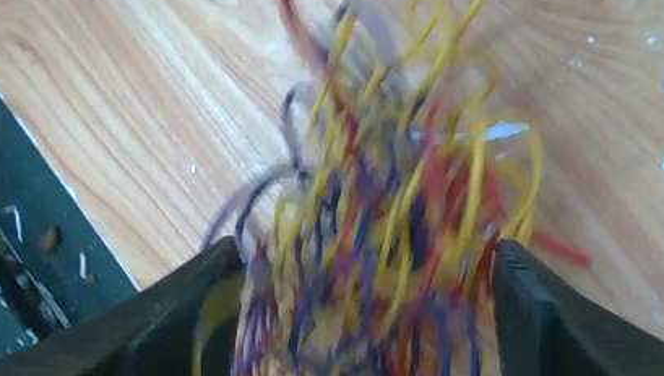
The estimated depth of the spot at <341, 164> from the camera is 20 cm.
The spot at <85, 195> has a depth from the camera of 23 cm.
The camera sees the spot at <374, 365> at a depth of 18 cm.
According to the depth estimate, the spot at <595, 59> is 19 cm from the camera.
